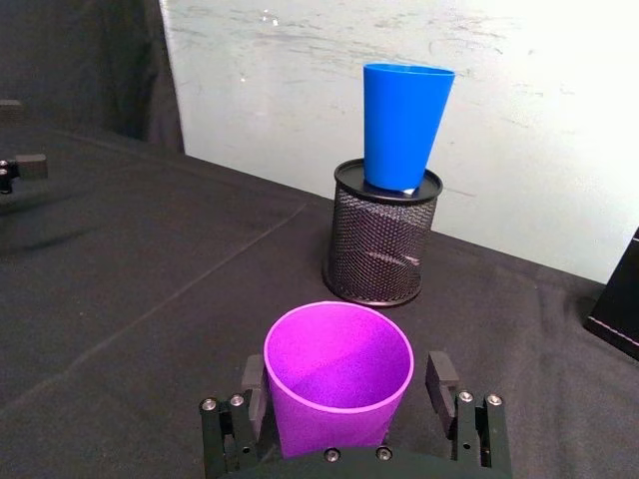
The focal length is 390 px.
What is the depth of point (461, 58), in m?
0.59
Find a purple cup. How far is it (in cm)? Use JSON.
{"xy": [340, 363], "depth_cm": 20.5}
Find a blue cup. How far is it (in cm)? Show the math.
Pixel: (404, 95)
Opposite edges: (364, 127), (437, 127)
Size in the image = 437 − 364 = 73 px
True size ≈ 5.0 cm
Distance from the camera = focal length × true size ÷ size in the image = 390 × 5.0 ÷ 73 = 26.7 cm
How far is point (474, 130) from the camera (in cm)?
62.6
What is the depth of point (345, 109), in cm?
73.4
